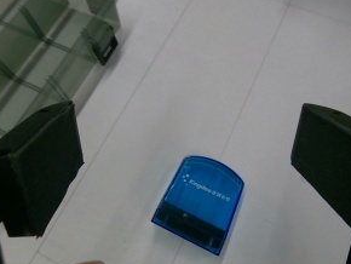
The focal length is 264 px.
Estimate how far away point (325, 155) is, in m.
0.084
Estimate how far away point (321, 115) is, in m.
0.084
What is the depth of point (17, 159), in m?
0.065
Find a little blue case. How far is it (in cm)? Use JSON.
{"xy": [200, 201], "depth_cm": 18.2}
